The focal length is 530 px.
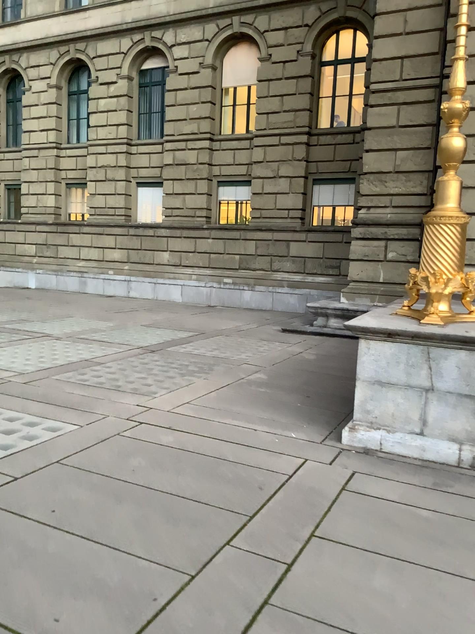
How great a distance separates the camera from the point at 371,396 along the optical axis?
15.8 feet

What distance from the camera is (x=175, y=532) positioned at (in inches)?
124

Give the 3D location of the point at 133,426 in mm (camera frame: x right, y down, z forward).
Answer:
(-965, 1085, 4922)

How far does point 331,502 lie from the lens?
3666 mm

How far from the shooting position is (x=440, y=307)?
15.5 ft

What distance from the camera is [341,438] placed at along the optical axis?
15.9 feet

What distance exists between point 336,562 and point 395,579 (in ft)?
1.06

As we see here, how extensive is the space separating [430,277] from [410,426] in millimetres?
1356

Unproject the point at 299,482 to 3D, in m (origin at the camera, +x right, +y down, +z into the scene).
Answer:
(0.47, 1.30, 3.96)

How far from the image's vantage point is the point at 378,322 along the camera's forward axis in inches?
188

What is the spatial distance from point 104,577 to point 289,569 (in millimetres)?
979

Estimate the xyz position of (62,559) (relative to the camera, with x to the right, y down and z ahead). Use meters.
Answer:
(-0.93, 1.33, 2.81)

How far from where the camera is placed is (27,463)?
403 centimetres

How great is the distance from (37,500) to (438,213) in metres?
4.06

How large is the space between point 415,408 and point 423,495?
0.96m

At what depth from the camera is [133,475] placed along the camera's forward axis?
390 cm

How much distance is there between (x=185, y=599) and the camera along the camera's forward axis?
2547mm
